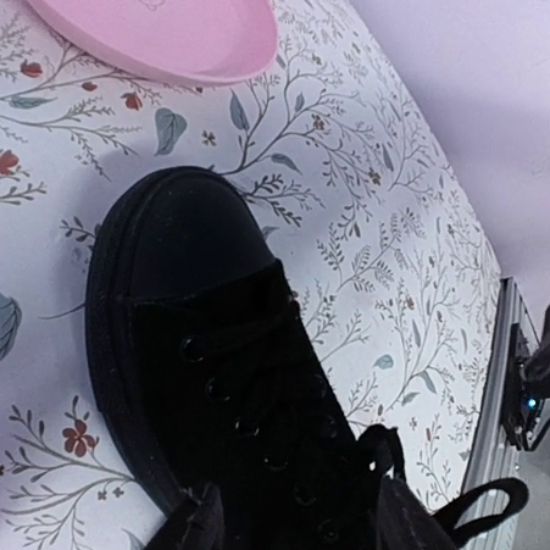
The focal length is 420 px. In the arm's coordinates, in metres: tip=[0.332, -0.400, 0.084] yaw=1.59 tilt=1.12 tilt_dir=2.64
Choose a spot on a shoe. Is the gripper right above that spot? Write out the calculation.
Shoe: pixel (199, 354)
Where the gripper would land: (153, 481)
Error right in the image ≈ -0.007 m (as if seen from straight overhead; perspective puts the point's pixel right of the landing spot)
Error up in the image ≈ 0.043 m
Image right, in the arm's axes = (cos(yaw), sin(yaw)) = (cos(1.59), sin(1.59)) = (-0.019, 1.000)
Image up, in the arm's axes = (-sin(yaw), cos(yaw)) = (-1.000, -0.019)
Move = error right × image right + error up × image up = -0.007 × (-0.019, 1.000) + 0.043 × (-1.000, -0.019) = (-0.043, -0.008) m
Goal = tip + move = (0.332, -0.400) + (-0.043, -0.008) = (0.289, -0.408) m
Length of the move = √((-0.043)² + (-0.008)²) = 0.044 m
Lined up (within 0.02 m)? 0.044 ≥ 0.02, so no
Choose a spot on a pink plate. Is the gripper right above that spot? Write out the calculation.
Pink plate: pixel (161, 37)
Where the gripper would land: (153, 481)
Error right in the image ≈ -0.046 m
Error up in the image ≈ 0.228 m
Image right, in the arm's axes = (cos(yaw), sin(yaw)) = (cos(1.59), sin(1.59)) = (-0.019, 1.000)
Image up, in the arm's axes = (-sin(yaw), cos(yaw)) = (-1.000, -0.019)
Move = error right × image right + error up × image up = -0.046 × (-0.019, 1.000) + 0.228 × (-1.000, -0.019) = (-0.227, -0.050) m
Goal = tip + move = (0.332, -0.400) + (-0.227, -0.050) = (0.105, -0.450) m
Length of the move = √((-0.227)² + (-0.050)²) = 0.232 m
Lined up (within 0.02 m)? 0.232 ≥ 0.02, so no
